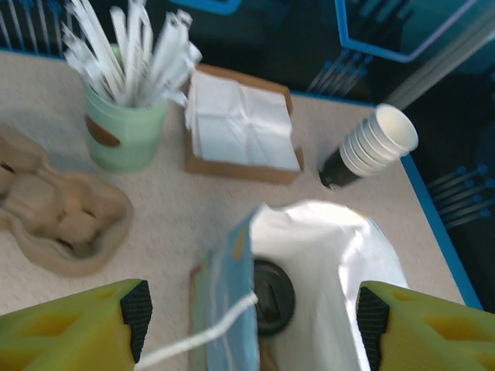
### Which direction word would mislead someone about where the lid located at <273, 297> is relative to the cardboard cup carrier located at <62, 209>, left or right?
left

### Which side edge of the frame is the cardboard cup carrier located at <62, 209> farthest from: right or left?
right

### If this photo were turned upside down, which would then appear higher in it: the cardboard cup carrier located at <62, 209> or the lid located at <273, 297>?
the lid

